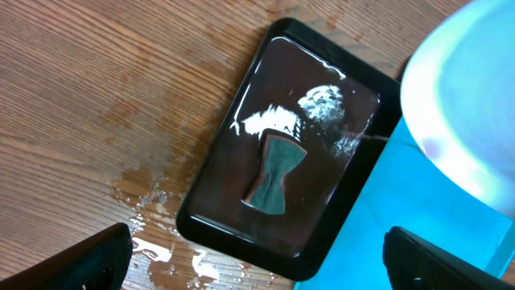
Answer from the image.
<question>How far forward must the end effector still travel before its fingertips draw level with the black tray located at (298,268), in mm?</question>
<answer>164 millimeters along the approach axis.</answer>
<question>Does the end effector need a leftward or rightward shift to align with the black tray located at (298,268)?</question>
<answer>The black tray located at (298,268)? right.</answer>
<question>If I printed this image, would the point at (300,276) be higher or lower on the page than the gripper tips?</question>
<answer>The point at (300,276) is lower in the image.</answer>
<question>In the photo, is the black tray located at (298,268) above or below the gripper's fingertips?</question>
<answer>The black tray located at (298,268) appears below the gripper's fingertips in the photo.</answer>
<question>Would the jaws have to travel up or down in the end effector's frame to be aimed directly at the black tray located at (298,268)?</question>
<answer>Shift down.</answer>
